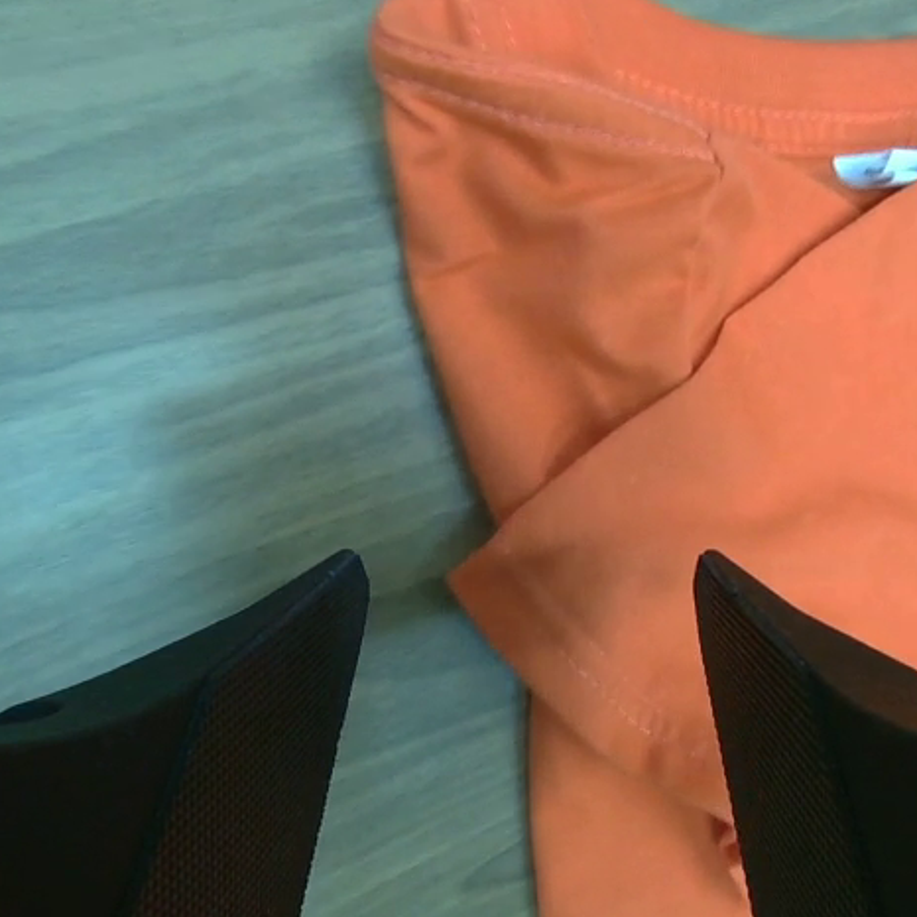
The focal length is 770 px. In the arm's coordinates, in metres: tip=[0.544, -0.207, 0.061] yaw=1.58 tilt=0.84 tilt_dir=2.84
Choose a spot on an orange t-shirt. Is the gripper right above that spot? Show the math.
Orange t-shirt: pixel (809, 323)
Spot straight below the gripper: (498, 547)
Error right in the picture ≈ 0.078 m
Error up in the picture ≈ 0.050 m
Picture right, in the arm's axes = (cos(yaw), sin(yaw)) = (cos(1.58), sin(1.58)) = (-0.009, 1.000)
Picture up, in the arm's axes = (-sin(yaw), cos(yaw)) = (-1.000, -0.009)
Move = error right × picture right + error up × picture up = 0.078 × (-0.009, 1.000) + 0.050 × (-1.000, -0.009) = (-0.051, 0.078) m
Goal = tip + move = (0.544, -0.207) + (-0.051, 0.078) = (0.493, -0.129) m
Length of the move = √((-0.051)² + 0.078²) = 0.093 m
Lined up (within 0.02 m)? 0.093 ≥ 0.02, so no
